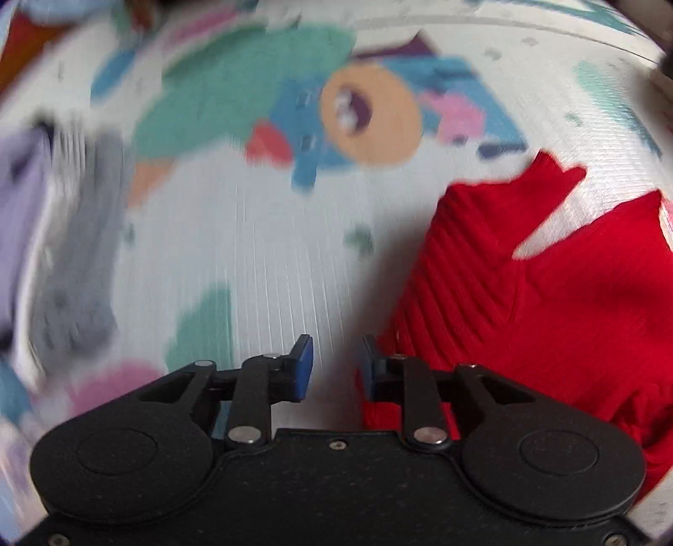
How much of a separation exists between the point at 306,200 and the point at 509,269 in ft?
0.52

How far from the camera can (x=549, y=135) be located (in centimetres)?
24.2

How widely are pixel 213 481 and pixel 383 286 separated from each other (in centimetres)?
17.6

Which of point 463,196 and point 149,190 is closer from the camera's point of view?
point 463,196

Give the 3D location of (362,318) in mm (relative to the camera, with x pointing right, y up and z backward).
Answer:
(16, -32, -205)

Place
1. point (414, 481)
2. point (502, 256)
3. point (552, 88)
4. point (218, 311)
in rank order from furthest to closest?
point (552, 88), point (218, 311), point (502, 256), point (414, 481)

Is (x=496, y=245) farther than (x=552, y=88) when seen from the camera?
No

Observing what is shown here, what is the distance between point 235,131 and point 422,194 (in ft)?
0.66

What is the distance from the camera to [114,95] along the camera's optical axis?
1.358 feet

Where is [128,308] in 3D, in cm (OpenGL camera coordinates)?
(-18.7, -3.4, -23.4)

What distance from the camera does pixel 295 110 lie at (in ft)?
0.95

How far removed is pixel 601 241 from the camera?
0.587 feet

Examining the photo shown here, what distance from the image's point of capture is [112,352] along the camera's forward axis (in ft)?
0.72

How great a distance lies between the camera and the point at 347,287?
21.4 centimetres

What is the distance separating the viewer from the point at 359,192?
241mm

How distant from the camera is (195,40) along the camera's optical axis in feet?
1.41

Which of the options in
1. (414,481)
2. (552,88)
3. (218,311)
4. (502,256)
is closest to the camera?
(414,481)

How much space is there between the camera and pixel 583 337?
16.5 centimetres

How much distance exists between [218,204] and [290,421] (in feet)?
0.61

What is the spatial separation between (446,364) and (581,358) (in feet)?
0.34

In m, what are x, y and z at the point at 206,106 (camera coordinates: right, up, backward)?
(-0.161, 0.201, -0.322)

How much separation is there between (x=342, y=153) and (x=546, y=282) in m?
0.19

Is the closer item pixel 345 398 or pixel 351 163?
pixel 345 398
